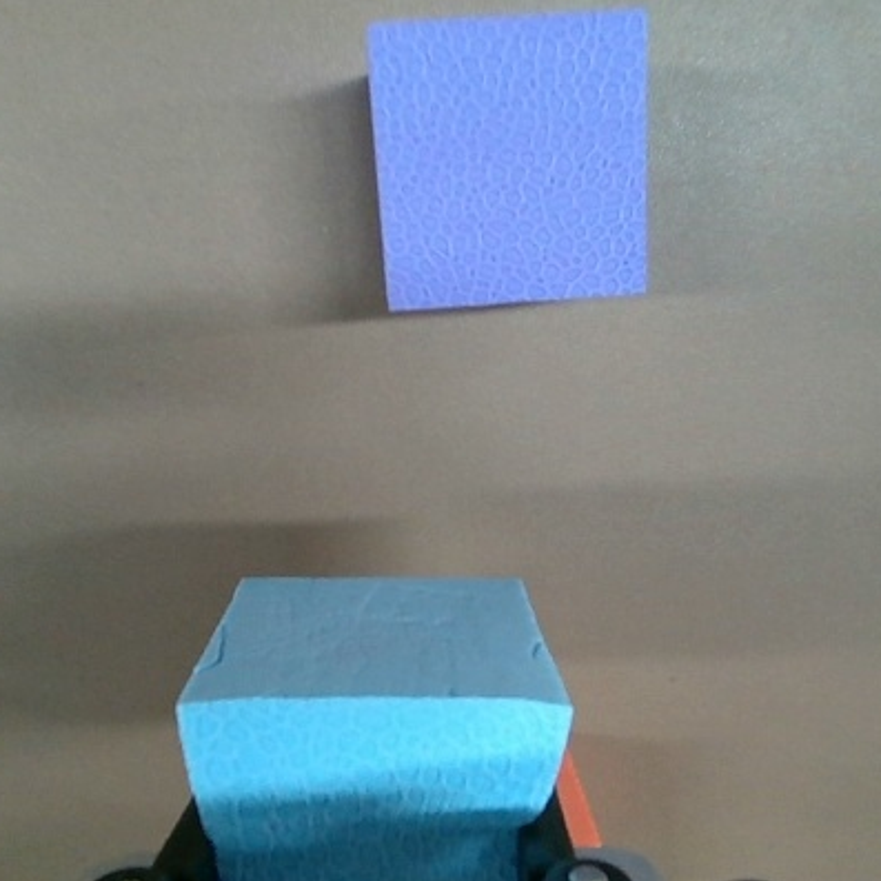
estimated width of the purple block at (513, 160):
2 inches
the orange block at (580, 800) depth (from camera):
11 inches
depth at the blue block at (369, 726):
5 inches
